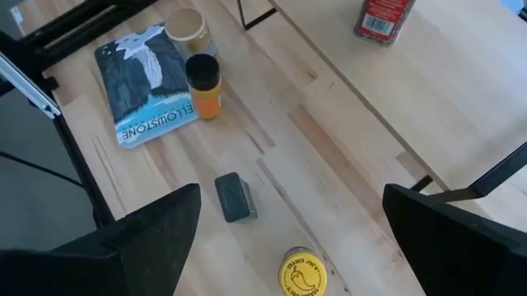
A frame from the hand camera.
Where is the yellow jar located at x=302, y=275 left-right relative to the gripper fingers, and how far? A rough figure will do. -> right 2 centimeters
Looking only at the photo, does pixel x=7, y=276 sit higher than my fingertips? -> no
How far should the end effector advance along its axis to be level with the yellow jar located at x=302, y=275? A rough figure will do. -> 11 centimeters
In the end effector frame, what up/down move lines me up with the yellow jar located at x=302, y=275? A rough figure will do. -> down 16 centimeters
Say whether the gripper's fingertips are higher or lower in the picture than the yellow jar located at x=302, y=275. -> higher
